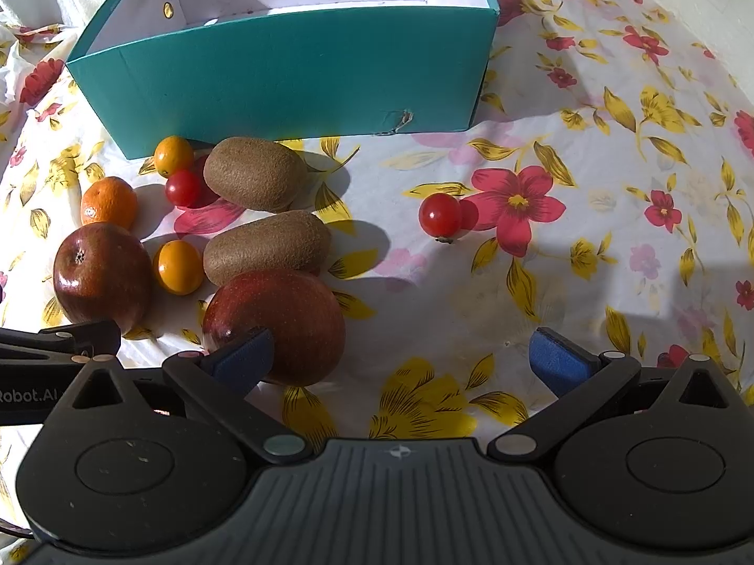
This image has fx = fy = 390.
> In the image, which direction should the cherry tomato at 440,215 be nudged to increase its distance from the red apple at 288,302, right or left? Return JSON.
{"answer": "right"}
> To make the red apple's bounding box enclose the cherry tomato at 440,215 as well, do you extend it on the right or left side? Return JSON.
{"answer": "right"}
